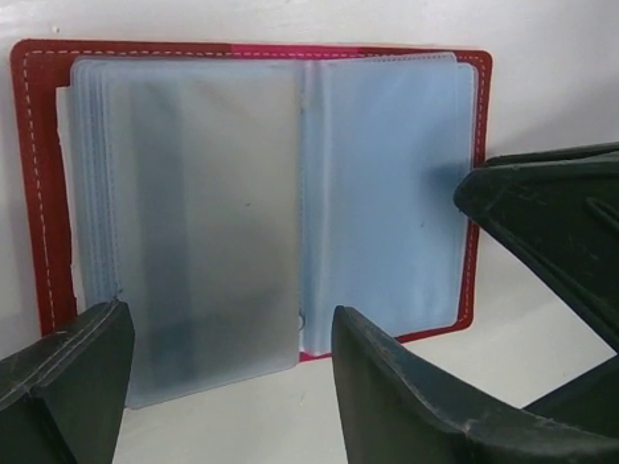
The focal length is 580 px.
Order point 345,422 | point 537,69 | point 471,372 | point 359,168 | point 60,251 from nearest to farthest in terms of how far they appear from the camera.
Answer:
point 345,422 → point 60,251 → point 359,168 → point 537,69 → point 471,372

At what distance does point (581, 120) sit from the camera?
0.824 ft

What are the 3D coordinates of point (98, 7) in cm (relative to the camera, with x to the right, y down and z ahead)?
(-5.3, -5.6, 14.0)

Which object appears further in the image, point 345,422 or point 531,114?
point 531,114

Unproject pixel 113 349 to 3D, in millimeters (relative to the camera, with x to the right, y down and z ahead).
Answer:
(-45, 27, 126)

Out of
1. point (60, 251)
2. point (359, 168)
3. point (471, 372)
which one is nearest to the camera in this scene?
point (60, 251)

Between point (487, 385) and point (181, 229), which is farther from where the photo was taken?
point (487, 385)

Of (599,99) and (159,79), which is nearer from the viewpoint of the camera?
(159,79)

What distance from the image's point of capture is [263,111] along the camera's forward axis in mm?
159

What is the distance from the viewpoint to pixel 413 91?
189mm

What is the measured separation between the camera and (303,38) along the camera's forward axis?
17.3 cm

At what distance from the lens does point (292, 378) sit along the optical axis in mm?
202

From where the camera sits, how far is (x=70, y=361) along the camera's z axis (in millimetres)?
97

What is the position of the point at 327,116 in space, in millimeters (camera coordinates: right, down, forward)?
(5, -34, 174)

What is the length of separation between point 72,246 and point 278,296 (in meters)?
0.063

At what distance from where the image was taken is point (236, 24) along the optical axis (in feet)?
0.527

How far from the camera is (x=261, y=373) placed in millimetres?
178

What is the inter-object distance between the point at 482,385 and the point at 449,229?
0.283 ft

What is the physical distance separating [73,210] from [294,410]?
4.25 inches

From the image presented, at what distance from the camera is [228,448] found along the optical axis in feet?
0.634

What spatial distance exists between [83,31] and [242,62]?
0.137 feet

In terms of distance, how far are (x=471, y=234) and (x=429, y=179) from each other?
0.121 feet

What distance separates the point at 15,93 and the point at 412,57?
120 mm
